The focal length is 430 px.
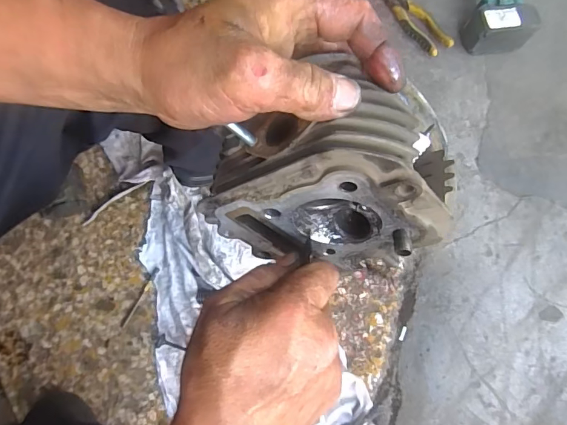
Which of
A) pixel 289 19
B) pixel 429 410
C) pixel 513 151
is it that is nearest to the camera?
pixel 289 19

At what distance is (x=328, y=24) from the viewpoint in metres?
0.201

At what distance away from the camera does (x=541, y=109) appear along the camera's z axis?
73.1 centimetres

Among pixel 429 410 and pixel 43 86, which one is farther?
pixel 429 410

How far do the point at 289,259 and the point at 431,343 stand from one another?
45.8 centimetres

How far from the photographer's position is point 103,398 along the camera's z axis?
655mm

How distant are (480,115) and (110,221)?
644 millimetres

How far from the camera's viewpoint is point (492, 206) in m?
0.689

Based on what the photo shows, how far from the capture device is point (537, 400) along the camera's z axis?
2.126 ft

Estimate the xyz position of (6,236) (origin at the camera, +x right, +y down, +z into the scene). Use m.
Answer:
(-0.438, 0.035, 0.720)

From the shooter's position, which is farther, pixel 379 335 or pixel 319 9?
pixel 379 335

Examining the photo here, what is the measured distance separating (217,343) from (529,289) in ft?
2.006

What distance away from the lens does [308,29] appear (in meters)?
0.200

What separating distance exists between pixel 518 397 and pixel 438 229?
542mm

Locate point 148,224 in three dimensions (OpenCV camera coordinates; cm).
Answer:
(-21.2, 1.6, 70.4)

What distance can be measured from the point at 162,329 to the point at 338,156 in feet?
1.767

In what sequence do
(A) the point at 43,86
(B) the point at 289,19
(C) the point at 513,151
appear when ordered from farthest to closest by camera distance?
(C) the point at 513,151 → (A) the point at 43,86 → (B) the point at 289,19

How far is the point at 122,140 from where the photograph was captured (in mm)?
734

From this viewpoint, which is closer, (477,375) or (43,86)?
(43,86)

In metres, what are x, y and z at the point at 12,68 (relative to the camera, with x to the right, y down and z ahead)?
(-0.134, -0.072, 0.218)

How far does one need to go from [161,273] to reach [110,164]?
0.212 m

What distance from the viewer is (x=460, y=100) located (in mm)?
726

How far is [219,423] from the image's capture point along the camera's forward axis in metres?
0.223
